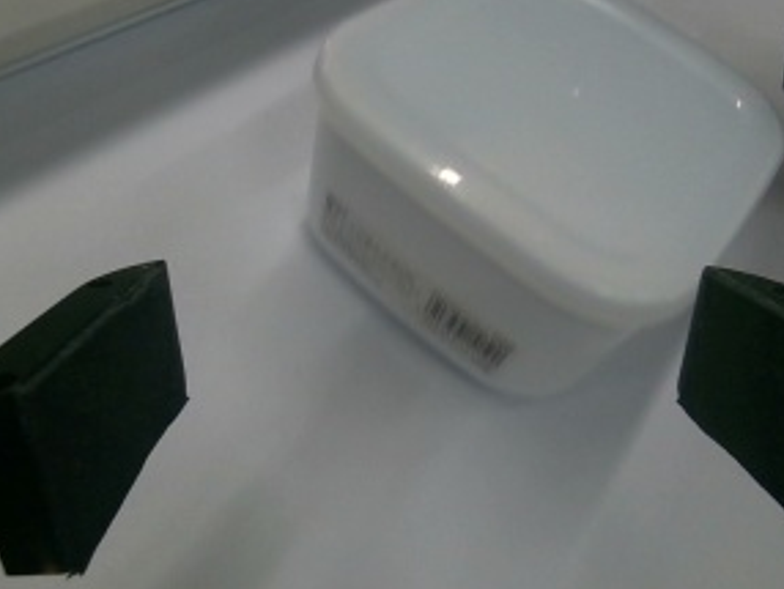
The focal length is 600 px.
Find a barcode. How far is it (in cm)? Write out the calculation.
Position in the image: (486, 346)
Endpoints: (425, 307), (502, 359)
Apparent size = sqrt((502 - 425)^2 + (359 - 307)^2) = 93 px
True size: about 2.7 cm
Depth = focal length * true size / apparent size = 600 * 2.7 / 93 = 17.4 cm
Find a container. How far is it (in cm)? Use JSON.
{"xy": [552, 152], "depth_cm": 15.4}
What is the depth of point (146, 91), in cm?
21.6
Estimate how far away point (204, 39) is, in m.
0.240
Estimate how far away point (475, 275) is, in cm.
15.3
